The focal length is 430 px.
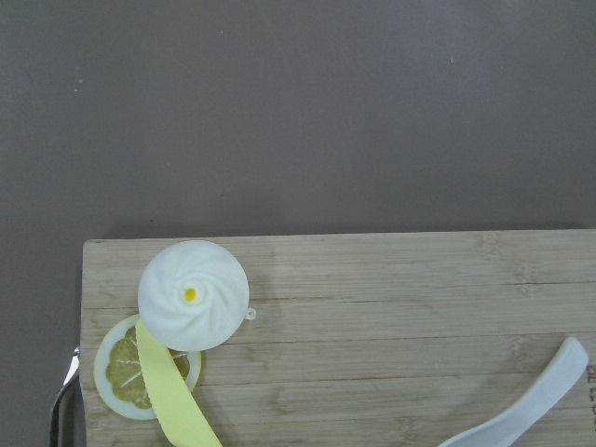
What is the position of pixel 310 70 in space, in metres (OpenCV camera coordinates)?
(0.008, -0.107, 0.296)

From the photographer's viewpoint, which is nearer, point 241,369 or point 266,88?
point 241,369

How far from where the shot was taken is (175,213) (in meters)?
0.276

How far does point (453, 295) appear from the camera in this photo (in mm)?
266

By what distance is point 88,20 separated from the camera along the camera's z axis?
29.1cm

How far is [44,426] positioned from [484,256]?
0.284m

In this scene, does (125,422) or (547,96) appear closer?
(125,422)

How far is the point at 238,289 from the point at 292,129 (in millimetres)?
117

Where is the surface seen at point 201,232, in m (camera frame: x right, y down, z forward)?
(-0.062, 0.004, 0.276)

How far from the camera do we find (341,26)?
0.302 m

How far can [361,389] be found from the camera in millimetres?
255

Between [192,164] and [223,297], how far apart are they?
0.333ft

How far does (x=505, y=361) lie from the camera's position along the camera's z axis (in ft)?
0.862

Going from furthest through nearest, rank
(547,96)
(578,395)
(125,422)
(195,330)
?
(547,96) > (578,395) > (125,422) > (195,330)

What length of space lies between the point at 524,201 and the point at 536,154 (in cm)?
3.6

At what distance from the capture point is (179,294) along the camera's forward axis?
216 millimetres

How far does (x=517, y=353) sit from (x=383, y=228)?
11.1cm

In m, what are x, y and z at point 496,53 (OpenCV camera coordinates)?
(0.141, -0.123, 0.307)

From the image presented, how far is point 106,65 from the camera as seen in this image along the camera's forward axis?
0.942 ft

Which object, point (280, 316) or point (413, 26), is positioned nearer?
point (280, 316)

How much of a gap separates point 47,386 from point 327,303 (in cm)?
17.3

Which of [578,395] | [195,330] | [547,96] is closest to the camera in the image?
[195,330]

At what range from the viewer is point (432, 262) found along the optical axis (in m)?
0.269
